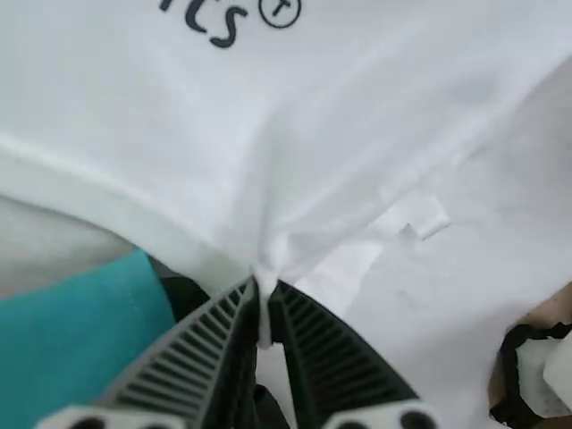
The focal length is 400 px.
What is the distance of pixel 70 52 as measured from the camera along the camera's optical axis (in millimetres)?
117

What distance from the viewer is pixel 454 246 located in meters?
0.18

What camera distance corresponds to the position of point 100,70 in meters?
0.12

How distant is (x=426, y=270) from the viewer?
0.18m

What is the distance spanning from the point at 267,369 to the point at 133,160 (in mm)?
121

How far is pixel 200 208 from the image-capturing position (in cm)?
13.6

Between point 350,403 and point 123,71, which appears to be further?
point 123,71

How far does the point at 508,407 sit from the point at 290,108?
24.1 cm

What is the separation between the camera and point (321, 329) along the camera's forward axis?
0.10 meters

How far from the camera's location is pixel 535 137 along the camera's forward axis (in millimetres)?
163

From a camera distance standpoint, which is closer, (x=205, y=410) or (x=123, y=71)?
(x=205, y=410)

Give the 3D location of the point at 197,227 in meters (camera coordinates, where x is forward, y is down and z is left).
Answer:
(0.137, 0.004, 0.031)

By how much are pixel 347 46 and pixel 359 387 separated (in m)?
0.10

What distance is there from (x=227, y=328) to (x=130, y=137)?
65 millimetres

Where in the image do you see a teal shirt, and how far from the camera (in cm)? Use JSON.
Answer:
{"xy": [71, 313], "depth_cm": 11.7}

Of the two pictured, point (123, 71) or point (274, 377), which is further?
point (274, 377)

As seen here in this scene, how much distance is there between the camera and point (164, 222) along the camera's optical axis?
0.13 m

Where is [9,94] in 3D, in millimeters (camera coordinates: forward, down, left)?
(119, -35, 82)
